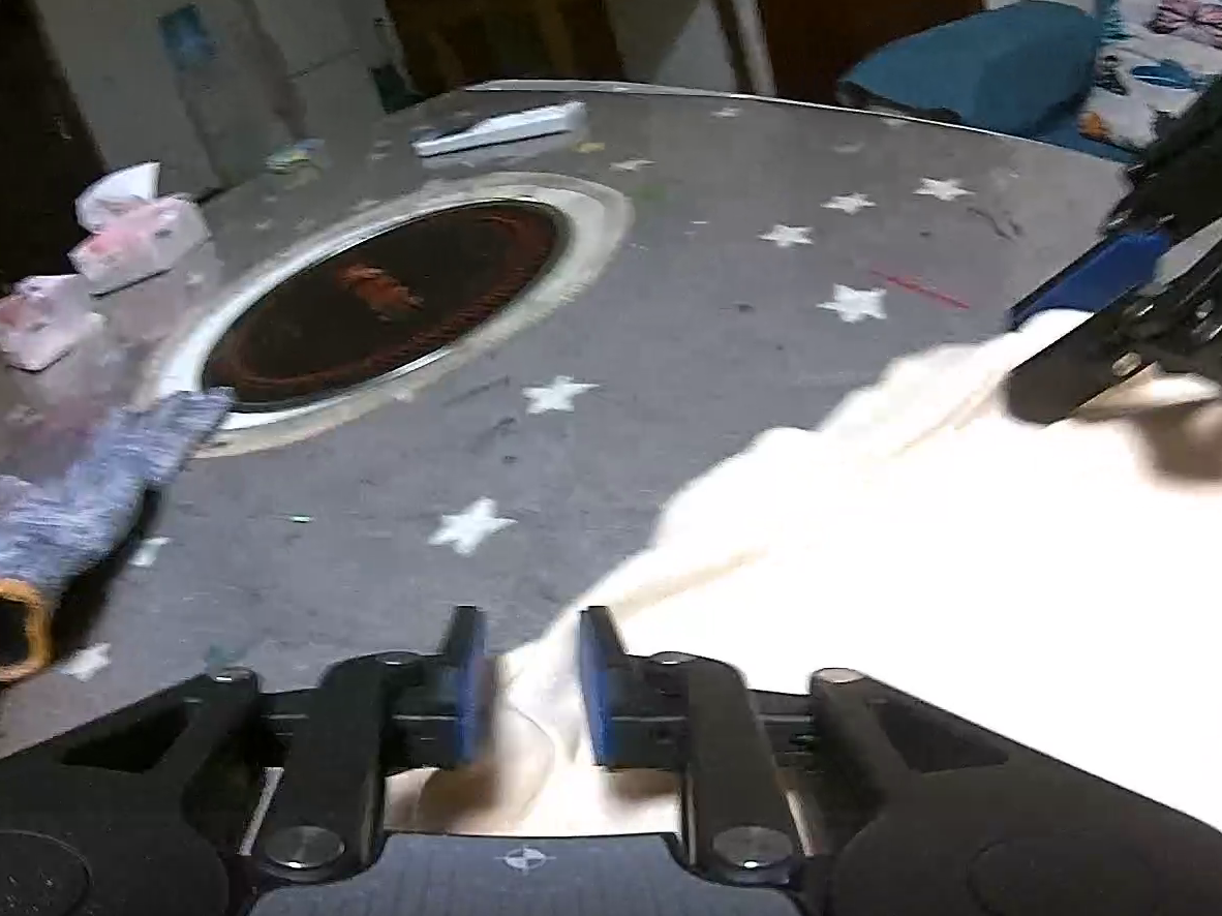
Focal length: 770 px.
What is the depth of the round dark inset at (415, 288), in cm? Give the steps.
Real size ≈ 23.6 cm
Endpoints: (206, 387), (562, 220)
Apparent size = √((562 − 206)² + (387 − 220)²) = 393 px
Distance from the camera = focal length × real size ÷ apparent size = 770 × 23.6 ÷ 393 = 46.2 cm
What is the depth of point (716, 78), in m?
2.522
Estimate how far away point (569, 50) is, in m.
1.990
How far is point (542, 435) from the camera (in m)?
0.275
